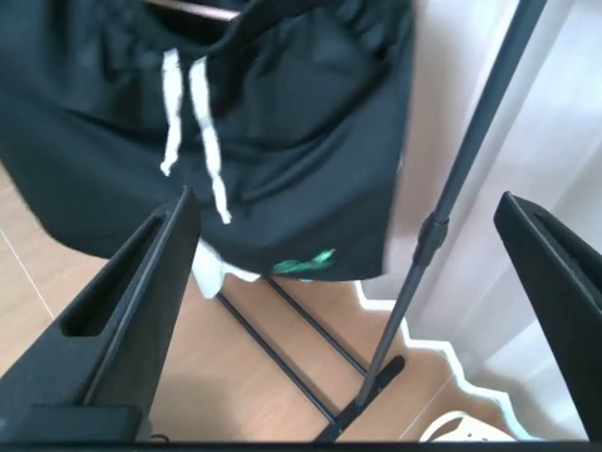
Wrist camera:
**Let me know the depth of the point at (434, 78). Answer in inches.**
30.0 in

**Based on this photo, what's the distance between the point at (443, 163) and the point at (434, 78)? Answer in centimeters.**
18.5 cm

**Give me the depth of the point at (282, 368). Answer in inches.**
46.8 in

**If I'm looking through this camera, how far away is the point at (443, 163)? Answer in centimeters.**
85.7 cm

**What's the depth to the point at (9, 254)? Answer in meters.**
1.371 m

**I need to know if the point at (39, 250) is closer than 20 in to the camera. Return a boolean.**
False

